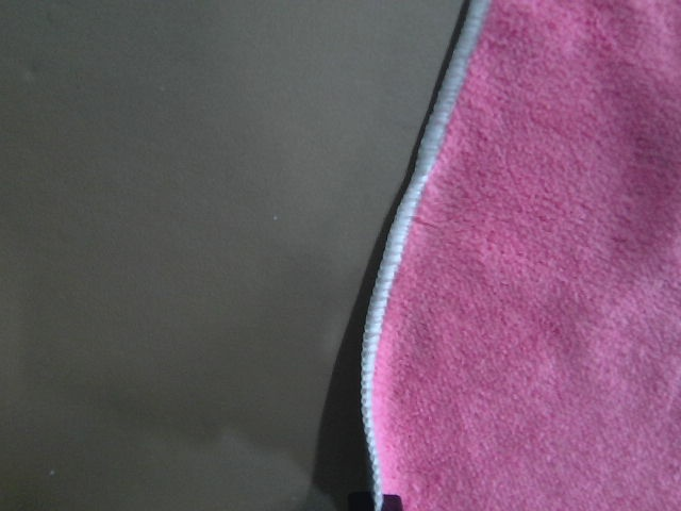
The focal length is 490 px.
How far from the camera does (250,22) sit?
16.9 cm

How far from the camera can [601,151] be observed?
0.18 metres

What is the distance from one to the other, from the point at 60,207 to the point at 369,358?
0.12 m

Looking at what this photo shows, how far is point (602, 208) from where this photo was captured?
18.4 cm

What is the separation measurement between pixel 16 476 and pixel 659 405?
0.778ft

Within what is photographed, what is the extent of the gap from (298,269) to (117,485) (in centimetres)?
9.9

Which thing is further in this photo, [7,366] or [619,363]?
[619,363]

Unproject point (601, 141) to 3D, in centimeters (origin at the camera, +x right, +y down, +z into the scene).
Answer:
(9.7, -4.4, 18.4)

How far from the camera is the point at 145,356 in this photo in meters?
0.17

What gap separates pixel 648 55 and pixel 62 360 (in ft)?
0.78

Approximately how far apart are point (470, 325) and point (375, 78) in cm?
9.5

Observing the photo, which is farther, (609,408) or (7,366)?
(609,408)

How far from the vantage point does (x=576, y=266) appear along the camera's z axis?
7.25 inches

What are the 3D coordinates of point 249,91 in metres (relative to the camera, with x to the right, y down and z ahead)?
(-0.032, -0.058, 0.171)

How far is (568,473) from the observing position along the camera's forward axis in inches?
7.46

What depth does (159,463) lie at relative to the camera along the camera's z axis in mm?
175

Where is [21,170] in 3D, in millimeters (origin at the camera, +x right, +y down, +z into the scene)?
(-106, -29, 164)

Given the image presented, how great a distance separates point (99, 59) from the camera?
0.17 meters

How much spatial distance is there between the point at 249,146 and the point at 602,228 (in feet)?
0.44

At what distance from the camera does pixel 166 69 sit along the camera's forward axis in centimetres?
16.7
